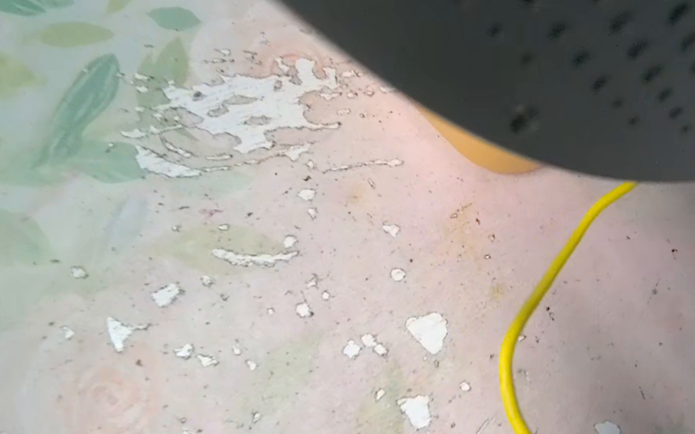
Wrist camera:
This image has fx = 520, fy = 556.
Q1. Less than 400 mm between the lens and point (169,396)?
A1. yes

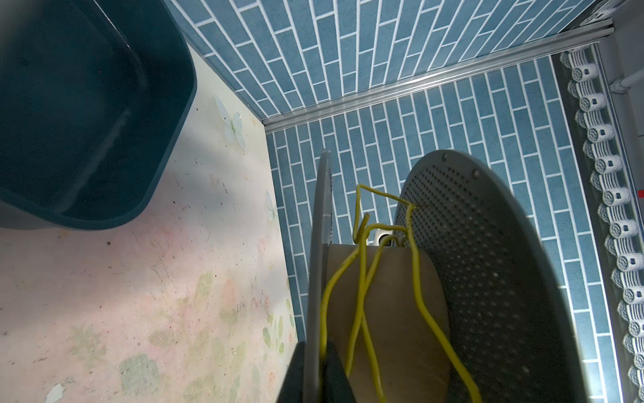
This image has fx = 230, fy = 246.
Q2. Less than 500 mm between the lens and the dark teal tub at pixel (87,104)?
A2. yes

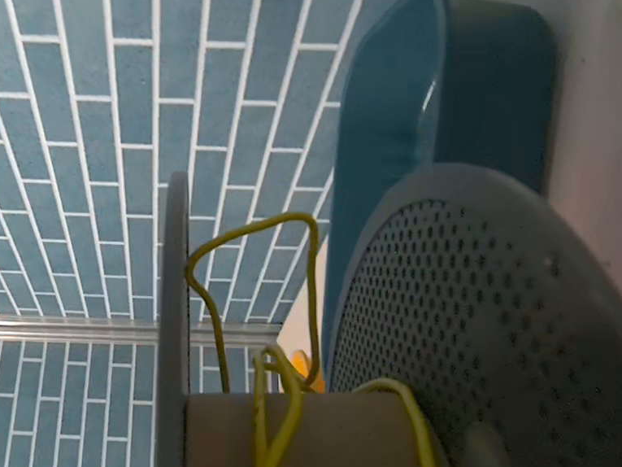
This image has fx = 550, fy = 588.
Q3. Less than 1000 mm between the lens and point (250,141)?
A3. yes

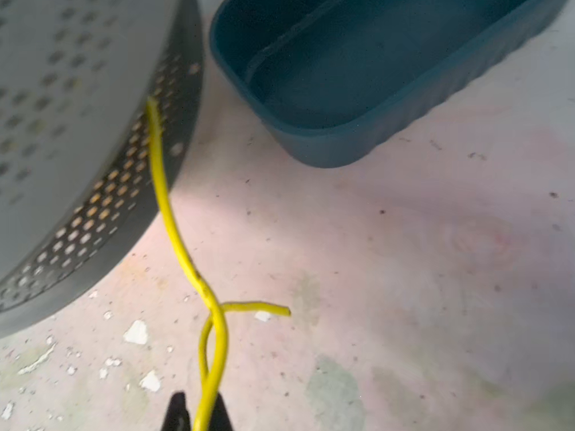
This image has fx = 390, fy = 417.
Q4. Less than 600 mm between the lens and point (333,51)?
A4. yes

